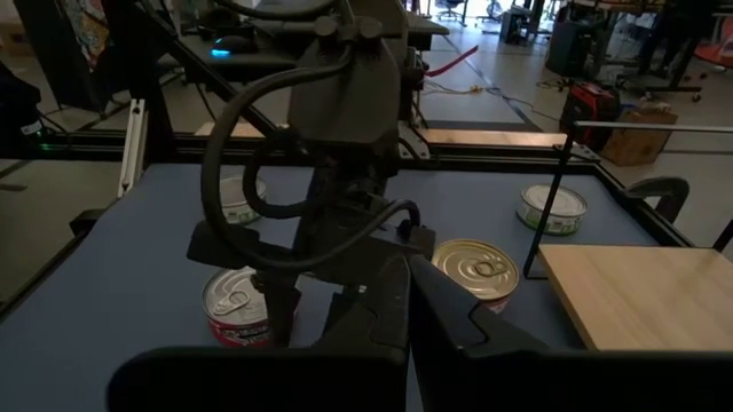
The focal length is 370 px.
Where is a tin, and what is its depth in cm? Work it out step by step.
Position in the image: (472, 261)
Edge pixels: (447, 241), (511, 292)
Span in pixels = sqrt((511 - 447)^2 + (292 - 241)^2) = 82 px
True span: about 8.3 cm
Distance = focal length * true span / span in pixels = 370 * 8.3 / 82 = 37.5 cm
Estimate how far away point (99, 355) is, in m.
0.325
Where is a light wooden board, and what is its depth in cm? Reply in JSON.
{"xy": [645, 295], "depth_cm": 34.0}
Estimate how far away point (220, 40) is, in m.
1.155
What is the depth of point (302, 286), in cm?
40.3
